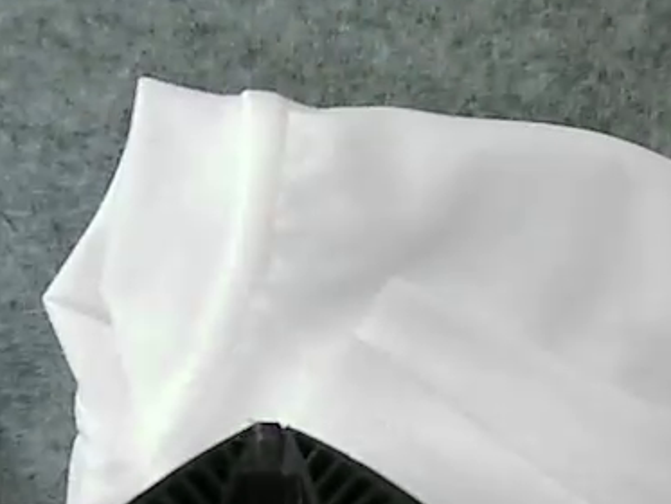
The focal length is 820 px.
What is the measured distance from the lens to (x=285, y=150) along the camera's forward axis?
0.156 metres

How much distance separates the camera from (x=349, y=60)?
16.4 cm

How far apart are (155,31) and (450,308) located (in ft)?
0.259

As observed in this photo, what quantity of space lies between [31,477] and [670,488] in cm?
13.2

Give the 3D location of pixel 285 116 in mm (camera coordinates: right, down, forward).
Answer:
(-10, -26, 157)

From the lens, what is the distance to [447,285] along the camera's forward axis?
163 millimetres

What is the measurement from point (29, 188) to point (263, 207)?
4.7cm

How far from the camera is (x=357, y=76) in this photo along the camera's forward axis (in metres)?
0.164

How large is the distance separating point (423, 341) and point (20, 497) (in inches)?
3.47

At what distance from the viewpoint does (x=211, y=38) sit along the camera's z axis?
0.162m

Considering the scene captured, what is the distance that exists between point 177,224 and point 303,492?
6.7 centimetres

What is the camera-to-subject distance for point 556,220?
16.5cm

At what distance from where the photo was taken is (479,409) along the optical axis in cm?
16.3

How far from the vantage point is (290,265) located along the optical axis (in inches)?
6.12

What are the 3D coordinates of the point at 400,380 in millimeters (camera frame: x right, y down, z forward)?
(13, 25, 161)

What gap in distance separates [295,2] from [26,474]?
4.27 inches

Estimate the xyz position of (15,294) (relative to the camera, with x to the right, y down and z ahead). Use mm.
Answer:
(-64, 8, 162)

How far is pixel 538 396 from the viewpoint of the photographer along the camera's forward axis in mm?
167
